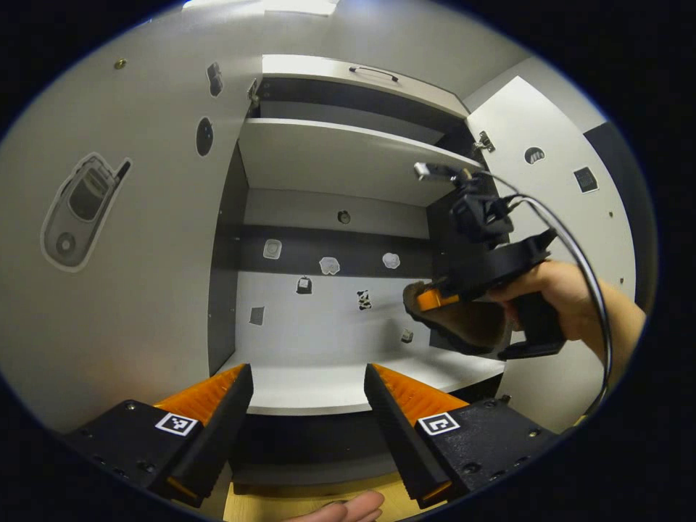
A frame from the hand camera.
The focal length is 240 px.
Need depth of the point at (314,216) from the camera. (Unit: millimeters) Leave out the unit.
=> 514
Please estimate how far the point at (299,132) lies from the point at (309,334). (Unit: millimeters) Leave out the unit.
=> 449
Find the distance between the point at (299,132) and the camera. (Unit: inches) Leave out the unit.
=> 12.5
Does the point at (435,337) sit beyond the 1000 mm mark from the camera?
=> nope
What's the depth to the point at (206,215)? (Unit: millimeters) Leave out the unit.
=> 178
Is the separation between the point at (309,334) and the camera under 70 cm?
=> yep
